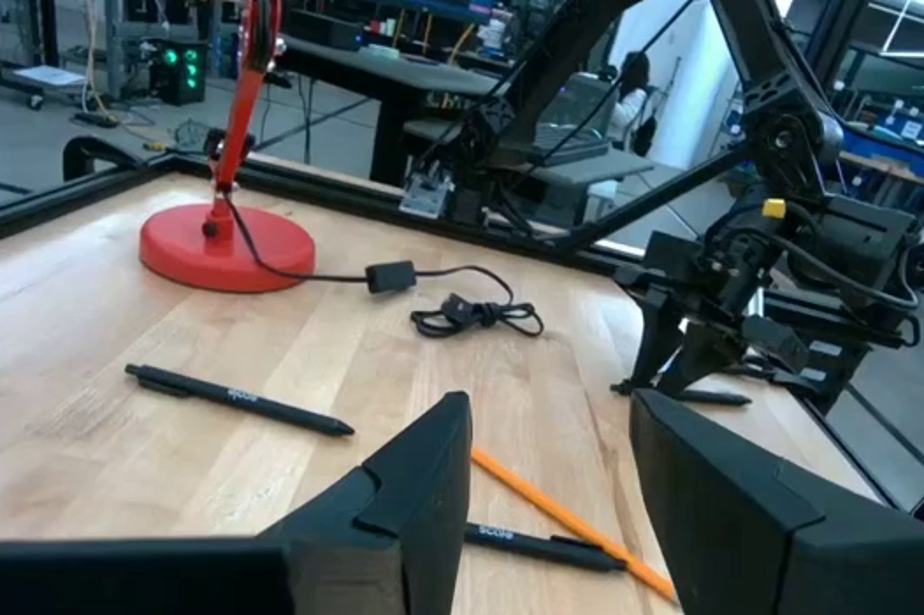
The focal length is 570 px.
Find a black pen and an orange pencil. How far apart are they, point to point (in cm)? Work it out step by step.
Black pen: at (158, 380), depth ≈ 35.1 cm
Orange pencil: at (548, 503), depth ≈ 34.2 cm
Difference in the image plane ≈ 25.2 cm
Depth difference = 35.1 − 34.2 = 0.9 cm
Straight-line distance = √(difference in the image plane² + depth difference²) = √(25.2² + 0.9²) = 25.2 cm
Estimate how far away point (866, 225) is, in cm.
43.8
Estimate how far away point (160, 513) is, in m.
0.273
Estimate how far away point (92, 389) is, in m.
0.335
